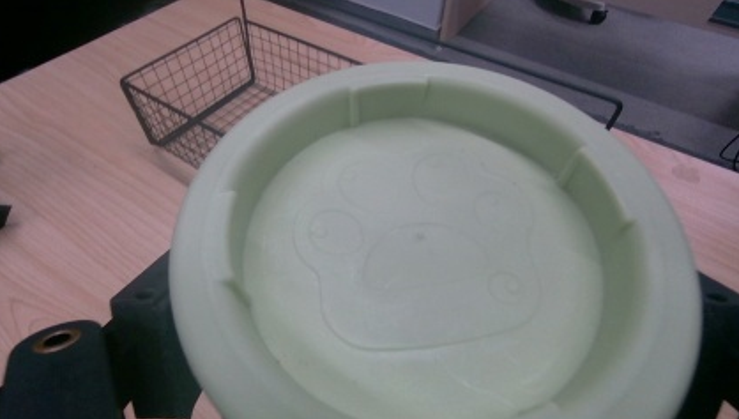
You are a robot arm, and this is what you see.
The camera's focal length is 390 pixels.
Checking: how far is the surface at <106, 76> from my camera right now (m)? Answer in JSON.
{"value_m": 0.457}

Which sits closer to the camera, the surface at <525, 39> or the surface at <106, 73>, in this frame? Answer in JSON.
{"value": "surface at <106, 73>"}

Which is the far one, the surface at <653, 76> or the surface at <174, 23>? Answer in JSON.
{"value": "surface at <653, 76>"}

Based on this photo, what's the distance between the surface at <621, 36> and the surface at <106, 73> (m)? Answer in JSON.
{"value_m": 1.991}

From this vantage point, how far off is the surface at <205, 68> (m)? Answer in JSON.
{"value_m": 0.468}

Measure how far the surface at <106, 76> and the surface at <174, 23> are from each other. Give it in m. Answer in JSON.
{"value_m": 0.131}

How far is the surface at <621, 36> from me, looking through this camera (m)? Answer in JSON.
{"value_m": 1.698}

